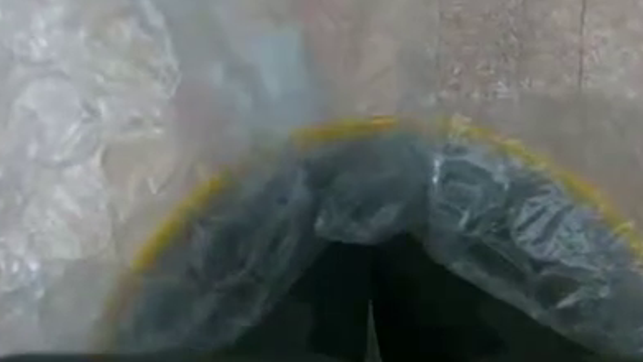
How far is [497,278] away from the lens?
0.106 metres

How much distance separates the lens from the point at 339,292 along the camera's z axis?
0.244ft

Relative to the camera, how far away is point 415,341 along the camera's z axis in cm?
7.5

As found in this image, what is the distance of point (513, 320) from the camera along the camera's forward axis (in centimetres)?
6.7

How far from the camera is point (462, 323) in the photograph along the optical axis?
6.6 cm

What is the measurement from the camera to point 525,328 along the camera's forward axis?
6.5cm

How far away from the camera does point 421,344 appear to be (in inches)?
2.86

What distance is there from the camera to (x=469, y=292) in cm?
7.5

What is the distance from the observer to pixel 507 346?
0.199 feet
